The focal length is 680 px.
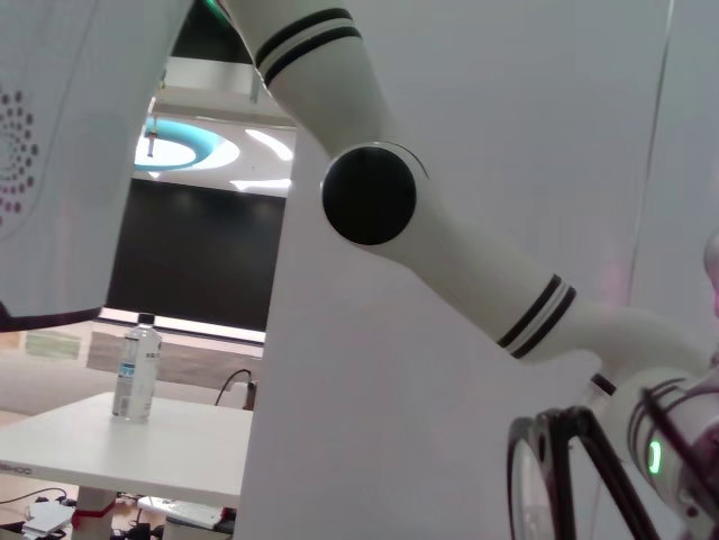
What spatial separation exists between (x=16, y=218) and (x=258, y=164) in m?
3.645

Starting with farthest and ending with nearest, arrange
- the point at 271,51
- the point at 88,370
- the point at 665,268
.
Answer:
the point at 88,370 > the point at 665,268 > the point at 271,51

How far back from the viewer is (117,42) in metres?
0.245

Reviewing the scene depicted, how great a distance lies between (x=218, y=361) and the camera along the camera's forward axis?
3860 millimetres

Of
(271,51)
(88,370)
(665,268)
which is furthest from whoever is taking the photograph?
(88,370)

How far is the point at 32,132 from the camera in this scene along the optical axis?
206 millimetres

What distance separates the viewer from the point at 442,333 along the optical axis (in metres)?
0.716

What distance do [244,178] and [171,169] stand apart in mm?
486

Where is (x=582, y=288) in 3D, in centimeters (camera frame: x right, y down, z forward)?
(21.7, 1.7, 69.0)

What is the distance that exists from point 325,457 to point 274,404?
0.079 metres

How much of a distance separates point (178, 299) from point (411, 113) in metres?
3.505

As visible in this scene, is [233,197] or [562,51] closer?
[562,51]

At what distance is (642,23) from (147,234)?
3.775 metres

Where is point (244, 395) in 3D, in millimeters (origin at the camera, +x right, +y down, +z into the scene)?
(-332, 333, 1840)

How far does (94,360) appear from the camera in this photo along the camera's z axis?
3.837 meters

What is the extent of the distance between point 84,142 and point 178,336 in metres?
3.904

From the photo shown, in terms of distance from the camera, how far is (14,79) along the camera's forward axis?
0.195 meters

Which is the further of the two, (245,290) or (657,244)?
(245,290)

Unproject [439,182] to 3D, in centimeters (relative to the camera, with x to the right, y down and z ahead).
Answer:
(7.7, -9.4, 72.1)

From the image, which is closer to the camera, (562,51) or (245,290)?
(562,51)

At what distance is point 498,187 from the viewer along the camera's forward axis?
0.710m

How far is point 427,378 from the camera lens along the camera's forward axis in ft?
2.350

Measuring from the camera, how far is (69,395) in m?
3.798
